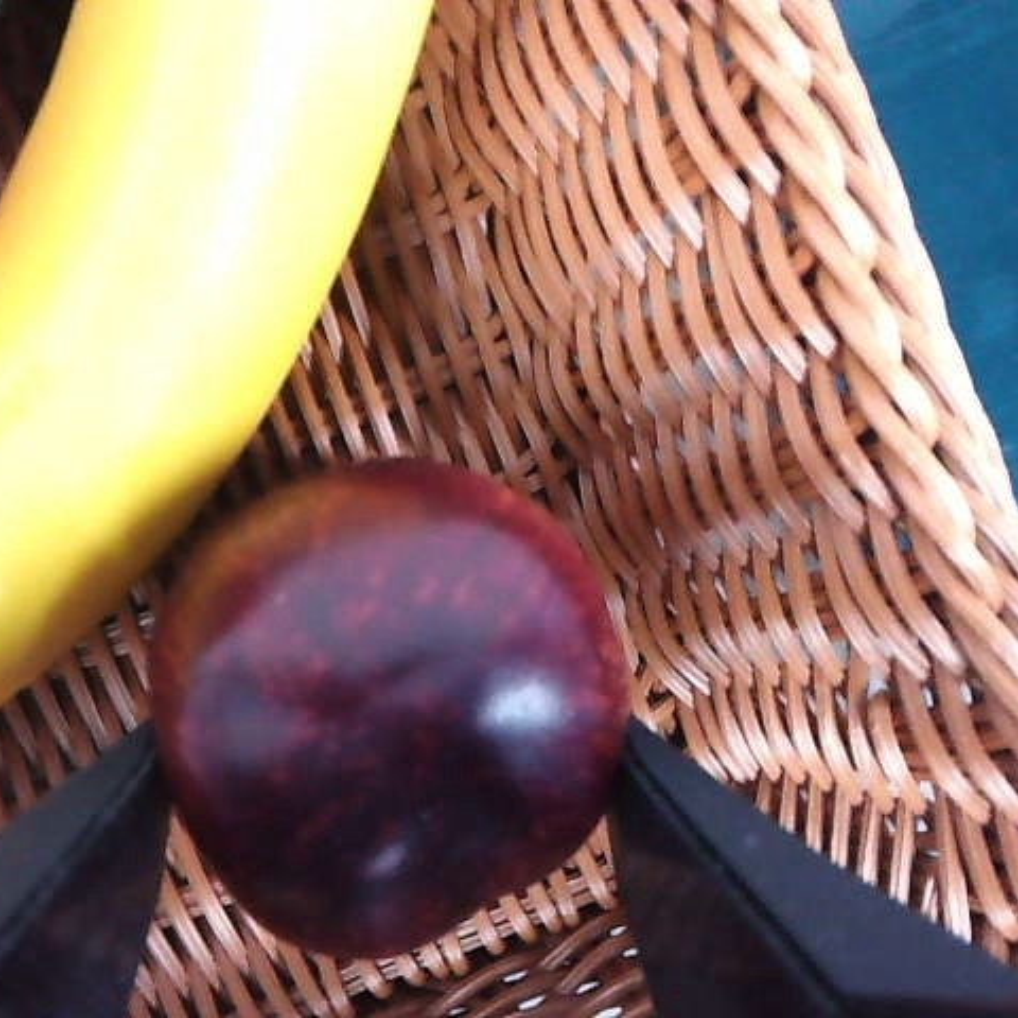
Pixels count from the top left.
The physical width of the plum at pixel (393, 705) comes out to 5.3 cm.
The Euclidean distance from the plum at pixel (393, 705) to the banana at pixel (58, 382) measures 5.4 cm.
